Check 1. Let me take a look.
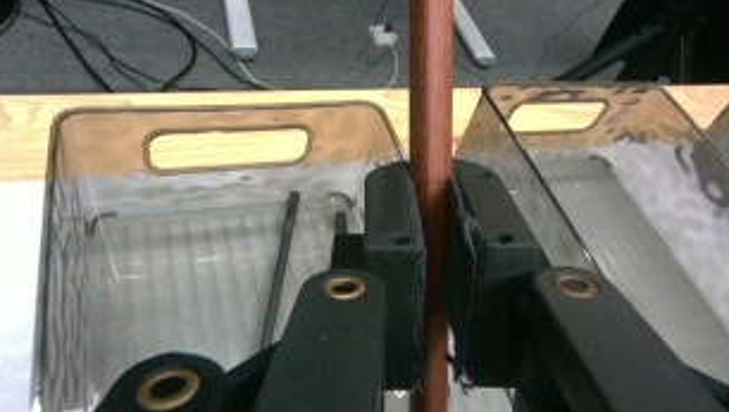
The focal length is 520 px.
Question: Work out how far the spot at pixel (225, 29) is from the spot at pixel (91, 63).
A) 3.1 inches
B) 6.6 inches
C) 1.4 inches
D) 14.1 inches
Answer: D

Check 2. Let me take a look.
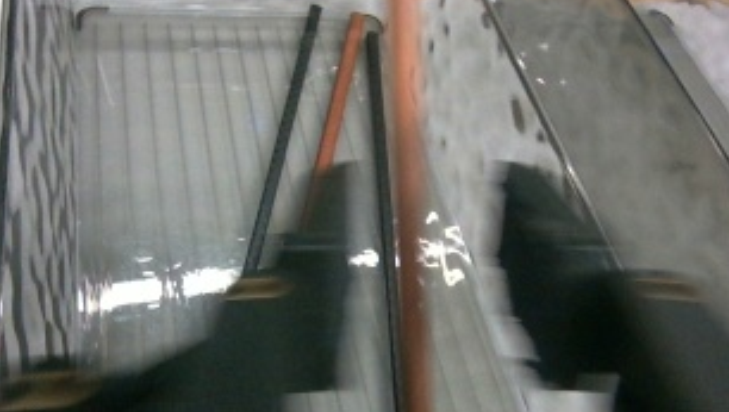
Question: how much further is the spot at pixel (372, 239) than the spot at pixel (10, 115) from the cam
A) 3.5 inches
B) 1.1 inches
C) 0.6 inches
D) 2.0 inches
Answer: A

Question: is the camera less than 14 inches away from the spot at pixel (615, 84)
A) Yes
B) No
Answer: A

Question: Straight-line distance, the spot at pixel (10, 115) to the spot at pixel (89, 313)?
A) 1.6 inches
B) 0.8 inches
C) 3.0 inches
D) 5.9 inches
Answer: C

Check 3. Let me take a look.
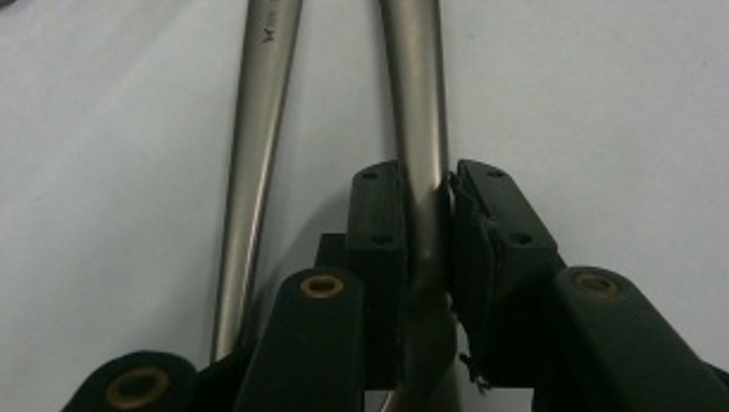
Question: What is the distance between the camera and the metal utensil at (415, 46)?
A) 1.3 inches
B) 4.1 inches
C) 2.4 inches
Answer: B

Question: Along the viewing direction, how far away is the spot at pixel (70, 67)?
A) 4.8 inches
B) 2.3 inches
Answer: A

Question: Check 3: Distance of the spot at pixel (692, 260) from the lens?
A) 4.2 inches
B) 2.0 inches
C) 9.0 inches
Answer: A

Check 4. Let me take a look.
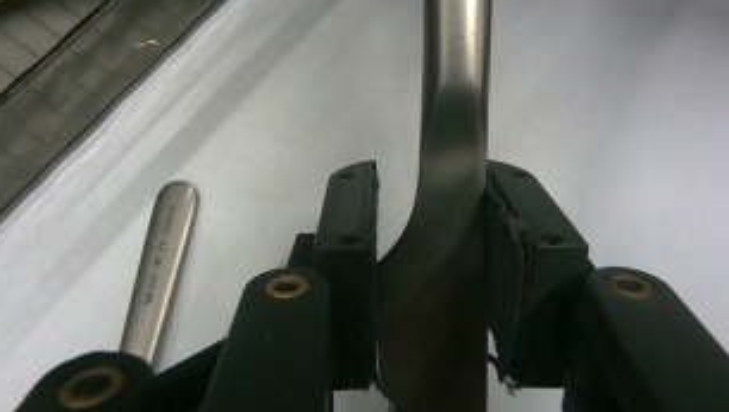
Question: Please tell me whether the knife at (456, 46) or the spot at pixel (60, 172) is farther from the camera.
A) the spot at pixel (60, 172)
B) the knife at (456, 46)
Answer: A

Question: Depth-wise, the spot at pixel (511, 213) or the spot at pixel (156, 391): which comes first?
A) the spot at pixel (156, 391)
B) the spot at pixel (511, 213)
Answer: A

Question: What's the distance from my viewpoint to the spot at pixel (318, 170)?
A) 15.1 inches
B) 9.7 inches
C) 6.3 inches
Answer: C

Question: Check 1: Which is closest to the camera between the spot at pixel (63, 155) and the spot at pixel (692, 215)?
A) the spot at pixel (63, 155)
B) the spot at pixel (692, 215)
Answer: A

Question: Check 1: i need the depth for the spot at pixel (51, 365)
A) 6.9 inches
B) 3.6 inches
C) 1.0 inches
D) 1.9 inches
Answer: A

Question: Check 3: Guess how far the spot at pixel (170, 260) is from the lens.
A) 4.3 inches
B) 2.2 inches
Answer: A

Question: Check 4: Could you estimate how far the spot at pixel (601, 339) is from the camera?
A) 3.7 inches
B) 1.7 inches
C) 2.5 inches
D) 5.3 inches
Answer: C

